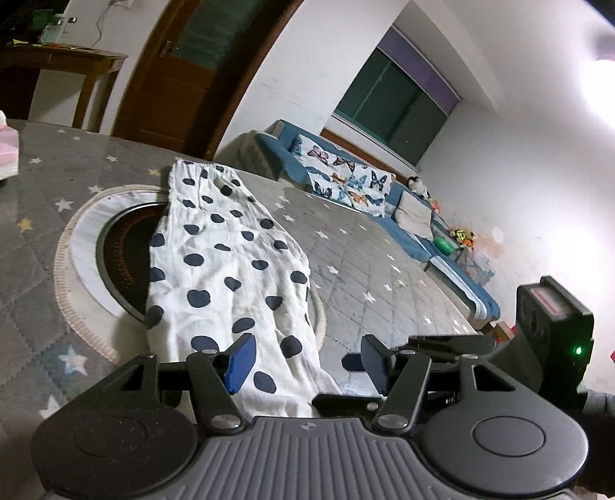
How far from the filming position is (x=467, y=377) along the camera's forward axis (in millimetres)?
75

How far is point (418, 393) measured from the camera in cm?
7.2

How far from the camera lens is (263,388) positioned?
0.18m

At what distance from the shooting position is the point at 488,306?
244.2cm

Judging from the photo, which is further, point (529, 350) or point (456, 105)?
point (456, 105)

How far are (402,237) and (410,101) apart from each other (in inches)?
78.86

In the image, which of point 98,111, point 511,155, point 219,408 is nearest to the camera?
point 219,408

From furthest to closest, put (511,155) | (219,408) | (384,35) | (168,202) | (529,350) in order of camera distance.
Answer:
(511,155)
(384,35)
(168,202)
(529,350)
(219,408)

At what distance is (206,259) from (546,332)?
0.29m

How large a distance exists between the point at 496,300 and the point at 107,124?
4.01 meters

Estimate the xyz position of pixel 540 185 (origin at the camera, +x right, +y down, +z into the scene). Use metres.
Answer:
(2.618, -0.954, 2.376)

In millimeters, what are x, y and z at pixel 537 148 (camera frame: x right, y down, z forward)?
(2712, -1450, 2378)

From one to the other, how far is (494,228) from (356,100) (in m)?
2.18

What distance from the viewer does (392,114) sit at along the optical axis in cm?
313.7

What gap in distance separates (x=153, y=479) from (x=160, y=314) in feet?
0.53

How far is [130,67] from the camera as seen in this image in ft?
4.18

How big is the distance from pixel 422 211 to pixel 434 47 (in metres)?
2.01

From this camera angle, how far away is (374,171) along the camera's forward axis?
8.283 feet

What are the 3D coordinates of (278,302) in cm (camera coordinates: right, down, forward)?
(-3.1, 3.2, 27.7)

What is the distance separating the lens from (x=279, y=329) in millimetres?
252

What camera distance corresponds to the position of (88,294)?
7.01 inches

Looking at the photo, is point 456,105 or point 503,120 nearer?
point 503,120

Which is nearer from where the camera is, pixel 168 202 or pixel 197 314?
pixel 197 314
